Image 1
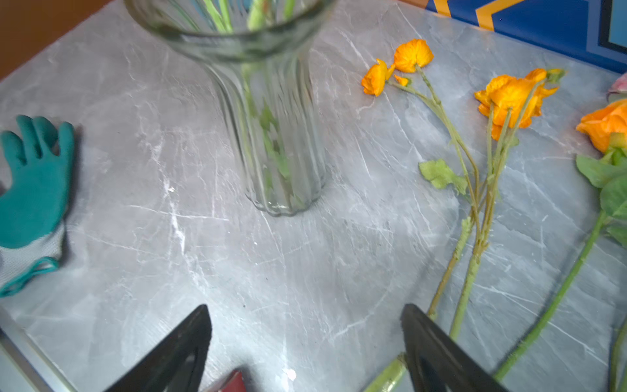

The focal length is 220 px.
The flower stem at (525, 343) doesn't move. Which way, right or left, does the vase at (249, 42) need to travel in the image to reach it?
Right.
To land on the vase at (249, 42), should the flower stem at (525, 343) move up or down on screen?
Up.
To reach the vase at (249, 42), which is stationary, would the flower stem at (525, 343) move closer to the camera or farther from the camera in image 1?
Closer.
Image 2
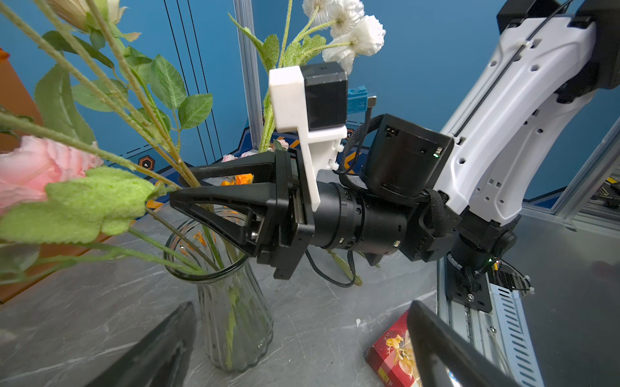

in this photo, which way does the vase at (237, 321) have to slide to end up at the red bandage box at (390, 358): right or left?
Right.
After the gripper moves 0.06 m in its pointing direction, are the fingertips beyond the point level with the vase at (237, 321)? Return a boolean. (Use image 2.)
False
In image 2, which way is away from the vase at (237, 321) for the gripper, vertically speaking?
Up.
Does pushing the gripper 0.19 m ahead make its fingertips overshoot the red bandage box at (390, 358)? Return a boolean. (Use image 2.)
True
